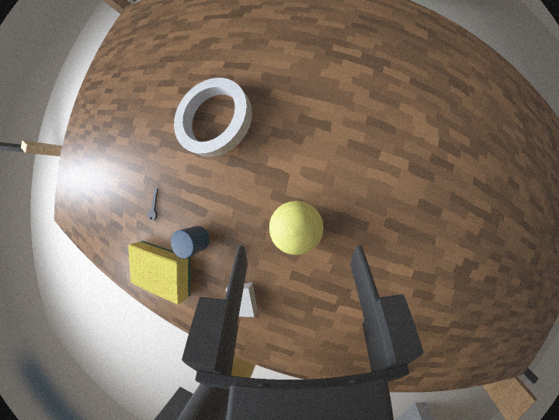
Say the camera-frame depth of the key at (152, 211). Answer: Approx. 27.7 centimetres.
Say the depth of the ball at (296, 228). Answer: Approx. 19.0 centimetres.
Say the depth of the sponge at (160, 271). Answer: Approx. 24.8 centimetres.
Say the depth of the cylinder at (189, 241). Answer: Approx. 22.6 centimetres.
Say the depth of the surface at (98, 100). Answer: Approx. 30.0 centimetres.
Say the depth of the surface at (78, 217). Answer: Approx. 32.8 centimetres.
